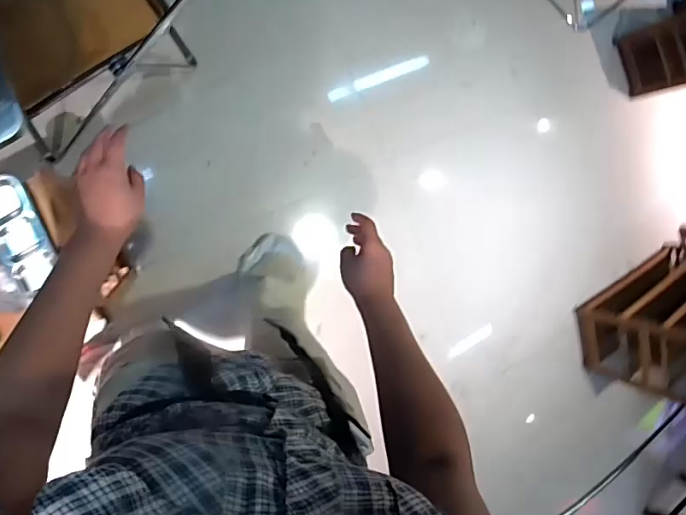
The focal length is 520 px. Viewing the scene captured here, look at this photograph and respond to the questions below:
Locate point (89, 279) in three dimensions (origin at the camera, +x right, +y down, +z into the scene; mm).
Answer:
(-233, 21, 443)

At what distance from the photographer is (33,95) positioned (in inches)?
44.47

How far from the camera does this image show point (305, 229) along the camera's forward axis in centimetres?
144.7

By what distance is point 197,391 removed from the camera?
1.467 ft

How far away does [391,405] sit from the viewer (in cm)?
53.3

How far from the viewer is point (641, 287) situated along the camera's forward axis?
5.439 ft

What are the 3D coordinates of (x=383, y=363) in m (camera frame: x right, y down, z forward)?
(0.047, 0.115, 0.566)

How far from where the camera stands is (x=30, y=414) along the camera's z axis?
1.129ft

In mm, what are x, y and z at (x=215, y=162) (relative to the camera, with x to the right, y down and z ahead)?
(-339, -258, 1370)

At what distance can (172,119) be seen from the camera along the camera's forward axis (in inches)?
52.97

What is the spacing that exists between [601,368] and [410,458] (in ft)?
5.645

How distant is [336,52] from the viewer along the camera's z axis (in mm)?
1527

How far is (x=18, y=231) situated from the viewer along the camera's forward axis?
2.198 feet
